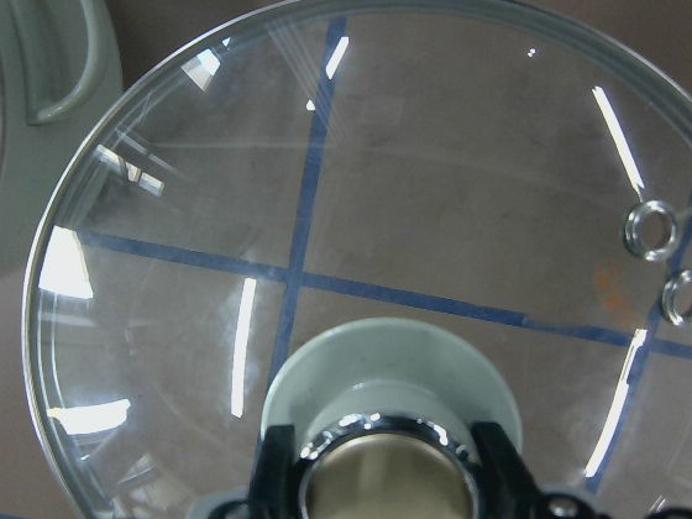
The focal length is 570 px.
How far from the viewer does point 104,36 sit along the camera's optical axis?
21.7 cm

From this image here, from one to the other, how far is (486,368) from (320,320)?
0.710ft

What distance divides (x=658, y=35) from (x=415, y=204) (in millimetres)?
170

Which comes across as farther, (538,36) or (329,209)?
(329,209)

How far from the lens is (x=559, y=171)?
0.320 meters

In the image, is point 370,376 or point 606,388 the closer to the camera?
point 370,376

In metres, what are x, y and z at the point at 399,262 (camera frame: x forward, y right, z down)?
(0.364, 0.034, 0.002)

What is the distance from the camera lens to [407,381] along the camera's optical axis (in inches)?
6.19

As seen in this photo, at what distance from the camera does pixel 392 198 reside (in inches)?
13.58

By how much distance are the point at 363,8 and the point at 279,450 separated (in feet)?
0.472

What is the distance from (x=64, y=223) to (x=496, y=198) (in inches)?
9.24

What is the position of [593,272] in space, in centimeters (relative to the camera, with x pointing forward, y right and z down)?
(35.9, 15.5, 0.8)

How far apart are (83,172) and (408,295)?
22.4 centimetres

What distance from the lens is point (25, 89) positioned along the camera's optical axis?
21.6 centimetres

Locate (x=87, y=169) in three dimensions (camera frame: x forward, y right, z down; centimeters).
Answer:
(19.2, -8.8, -3.0)

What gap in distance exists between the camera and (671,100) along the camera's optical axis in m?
0.198

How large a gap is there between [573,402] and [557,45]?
27.7cm

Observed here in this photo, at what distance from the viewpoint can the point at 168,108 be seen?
0.197m

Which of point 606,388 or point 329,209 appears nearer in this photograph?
point 329,209

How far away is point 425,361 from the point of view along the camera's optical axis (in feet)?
0.524

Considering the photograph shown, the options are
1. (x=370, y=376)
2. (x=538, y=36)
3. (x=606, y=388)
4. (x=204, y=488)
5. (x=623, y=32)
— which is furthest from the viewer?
(x=606, y=388)

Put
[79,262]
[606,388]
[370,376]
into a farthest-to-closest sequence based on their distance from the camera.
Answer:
[606,388], [79,262], [370,376]

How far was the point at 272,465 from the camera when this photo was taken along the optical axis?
133mm
